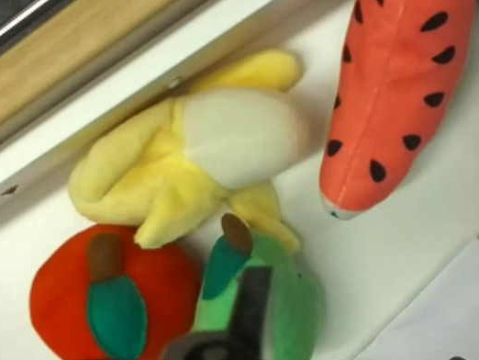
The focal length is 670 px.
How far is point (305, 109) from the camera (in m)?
0.334
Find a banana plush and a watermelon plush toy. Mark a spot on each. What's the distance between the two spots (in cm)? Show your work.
Banana plush: pixel (194, 155), depth ≈ 29.6 cm
Watermelon plush toy: pixel (406, 45), depth ≈ 26.5 cm
Gap in the image plane ≈ 9.8 cm
Depth gap = 29.6 − 26.5 = 3.1 cm
Distance = √(gap in the image plane² + depth gap²) = √(9.8² + 3.1²) = 10.3 cm
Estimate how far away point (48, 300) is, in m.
0.324
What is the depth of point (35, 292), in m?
0.329
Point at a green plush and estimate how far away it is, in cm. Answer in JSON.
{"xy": [295, 293], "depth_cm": 33.0}
